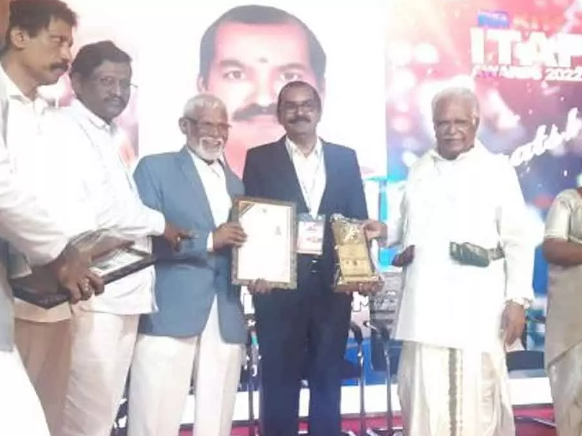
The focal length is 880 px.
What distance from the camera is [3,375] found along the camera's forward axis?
1812 mm

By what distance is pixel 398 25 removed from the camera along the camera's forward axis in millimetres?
4666

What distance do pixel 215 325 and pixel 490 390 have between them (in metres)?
1.16

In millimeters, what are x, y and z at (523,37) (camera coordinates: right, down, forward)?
(1288, -1003, 4880)

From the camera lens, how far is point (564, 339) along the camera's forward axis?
4.02 m

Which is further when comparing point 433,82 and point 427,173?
point 433,82

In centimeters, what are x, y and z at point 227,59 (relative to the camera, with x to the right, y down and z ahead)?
(-32, -81, 444)

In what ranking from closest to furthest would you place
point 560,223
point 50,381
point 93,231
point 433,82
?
point 93,231 < point 50,381 < point 560,223 < point 433,82

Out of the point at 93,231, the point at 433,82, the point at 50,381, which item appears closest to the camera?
the point at 93,231

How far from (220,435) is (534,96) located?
2.65 meters

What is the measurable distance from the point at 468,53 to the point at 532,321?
1.52 meters

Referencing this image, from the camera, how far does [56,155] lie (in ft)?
9.36

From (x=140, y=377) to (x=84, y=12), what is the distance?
6.16 ft

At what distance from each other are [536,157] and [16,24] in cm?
316

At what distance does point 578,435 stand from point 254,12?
2.57 meters

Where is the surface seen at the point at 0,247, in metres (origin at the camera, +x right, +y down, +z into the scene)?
(-0.62, 0.06, 1.87)

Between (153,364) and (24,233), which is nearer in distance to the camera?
(24,233)

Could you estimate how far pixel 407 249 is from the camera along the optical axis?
3672 millimetres

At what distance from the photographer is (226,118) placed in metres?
3.73

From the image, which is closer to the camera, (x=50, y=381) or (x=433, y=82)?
(x=50, y=381)

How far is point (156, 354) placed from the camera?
3434 mm

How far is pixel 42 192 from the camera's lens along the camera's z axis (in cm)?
197

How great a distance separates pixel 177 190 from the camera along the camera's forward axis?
3574 mm
